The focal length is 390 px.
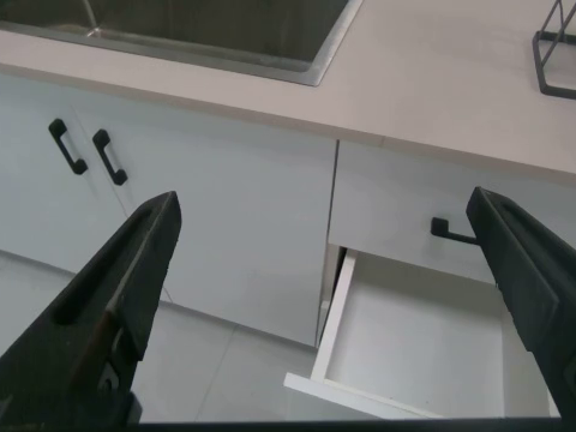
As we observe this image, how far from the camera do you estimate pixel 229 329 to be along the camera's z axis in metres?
0.999

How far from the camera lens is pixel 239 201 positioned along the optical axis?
0.582 metres

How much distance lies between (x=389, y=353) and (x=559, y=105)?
1.493ft

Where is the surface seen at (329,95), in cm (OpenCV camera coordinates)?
(4.4, -13.2, 43.2)

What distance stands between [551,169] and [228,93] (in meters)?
0.333

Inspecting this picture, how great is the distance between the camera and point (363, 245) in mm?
568

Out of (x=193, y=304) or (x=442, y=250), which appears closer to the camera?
(x=442, y=250)

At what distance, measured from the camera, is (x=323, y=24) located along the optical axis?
2.433 ft

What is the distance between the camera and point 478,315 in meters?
0.726

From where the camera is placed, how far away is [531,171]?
37.4 centimetres

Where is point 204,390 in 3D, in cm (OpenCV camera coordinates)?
(-19.5, 40.6, 91.6)

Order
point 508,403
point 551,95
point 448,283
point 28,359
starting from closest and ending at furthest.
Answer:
point 28,359 < point 551,95 < point 508,403 < point 448,283

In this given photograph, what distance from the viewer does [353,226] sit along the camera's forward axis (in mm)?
546

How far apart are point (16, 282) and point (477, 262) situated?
1.170 meters

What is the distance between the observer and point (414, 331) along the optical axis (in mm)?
702

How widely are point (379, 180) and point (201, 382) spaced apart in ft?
2.324

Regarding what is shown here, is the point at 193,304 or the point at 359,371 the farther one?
the point at 193,304

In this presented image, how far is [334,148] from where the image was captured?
1.439 ft

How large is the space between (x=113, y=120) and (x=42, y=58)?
0.335ft

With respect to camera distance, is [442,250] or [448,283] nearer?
[442,250]

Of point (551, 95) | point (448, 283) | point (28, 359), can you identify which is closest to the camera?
point (28, 359)

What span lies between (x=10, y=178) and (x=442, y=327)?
843mm

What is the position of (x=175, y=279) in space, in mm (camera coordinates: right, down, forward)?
(-242, 135, 851)
